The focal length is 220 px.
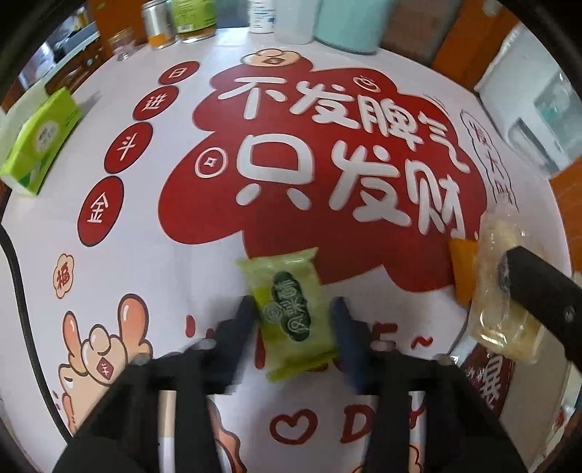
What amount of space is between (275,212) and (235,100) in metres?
0.13

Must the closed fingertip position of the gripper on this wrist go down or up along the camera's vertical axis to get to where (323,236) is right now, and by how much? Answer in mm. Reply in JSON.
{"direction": "up", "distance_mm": 41}

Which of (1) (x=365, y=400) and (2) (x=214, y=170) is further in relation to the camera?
(2) (x=214, y=170)

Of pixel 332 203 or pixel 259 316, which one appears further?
pixel 332 203

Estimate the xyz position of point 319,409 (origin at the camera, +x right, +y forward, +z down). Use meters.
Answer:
(0.019, 0.111, 0.101)

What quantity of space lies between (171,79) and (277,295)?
11.13 inches

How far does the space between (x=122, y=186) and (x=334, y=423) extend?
0.775ft

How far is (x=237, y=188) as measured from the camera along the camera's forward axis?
149mm

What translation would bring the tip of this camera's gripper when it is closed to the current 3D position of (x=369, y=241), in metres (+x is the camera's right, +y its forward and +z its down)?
(0.055, 0.016, -0.038)

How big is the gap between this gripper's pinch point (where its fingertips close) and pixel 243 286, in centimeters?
2.9

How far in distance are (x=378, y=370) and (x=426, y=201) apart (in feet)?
0.50

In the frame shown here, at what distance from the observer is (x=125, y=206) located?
0.14 m

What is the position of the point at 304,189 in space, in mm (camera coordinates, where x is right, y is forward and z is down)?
(11, 154, -40)

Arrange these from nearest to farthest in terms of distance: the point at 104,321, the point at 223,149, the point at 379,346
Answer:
the point at 379,346 < the point at 104,321 < the point at 223,149

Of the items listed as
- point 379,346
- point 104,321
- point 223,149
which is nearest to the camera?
point 379,346

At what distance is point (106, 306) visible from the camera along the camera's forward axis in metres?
0.12

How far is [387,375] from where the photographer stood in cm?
6.1

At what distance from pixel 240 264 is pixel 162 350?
0.08m

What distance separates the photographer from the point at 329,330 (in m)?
0.11

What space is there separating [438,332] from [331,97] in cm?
23.6

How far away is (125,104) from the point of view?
6.86 inches

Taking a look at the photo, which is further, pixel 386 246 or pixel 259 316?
pixel 386 246

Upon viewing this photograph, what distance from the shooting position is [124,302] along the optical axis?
118mm

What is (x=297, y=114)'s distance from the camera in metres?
0.18

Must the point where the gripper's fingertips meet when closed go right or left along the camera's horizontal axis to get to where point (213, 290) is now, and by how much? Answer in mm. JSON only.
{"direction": "left", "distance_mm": 45}

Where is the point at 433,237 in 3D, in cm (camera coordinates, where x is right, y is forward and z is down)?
(11.5, 15.3, -0.7)

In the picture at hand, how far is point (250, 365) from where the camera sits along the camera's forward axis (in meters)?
0.12
